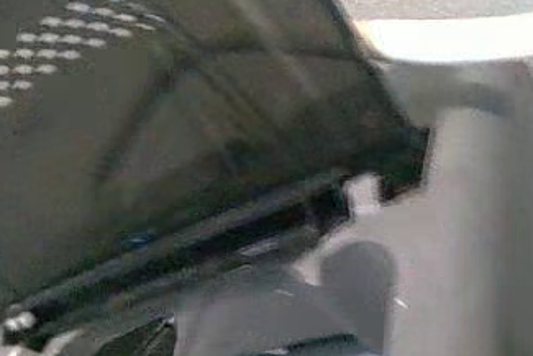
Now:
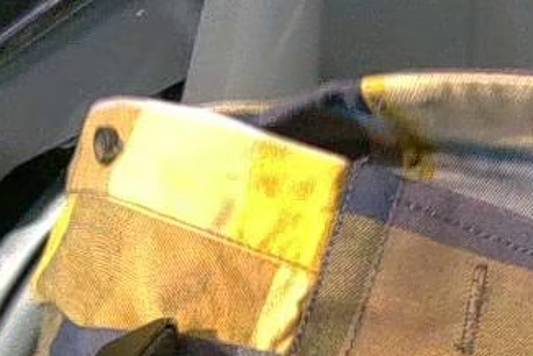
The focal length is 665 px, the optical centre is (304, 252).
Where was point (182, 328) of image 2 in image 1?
out of view
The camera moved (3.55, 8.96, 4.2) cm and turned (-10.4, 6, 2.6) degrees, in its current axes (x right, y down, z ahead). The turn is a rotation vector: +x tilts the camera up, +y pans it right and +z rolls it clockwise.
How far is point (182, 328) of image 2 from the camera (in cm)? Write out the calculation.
In image 1: out of view, so can't triangulate
Estimated depth: about 11.5 cm
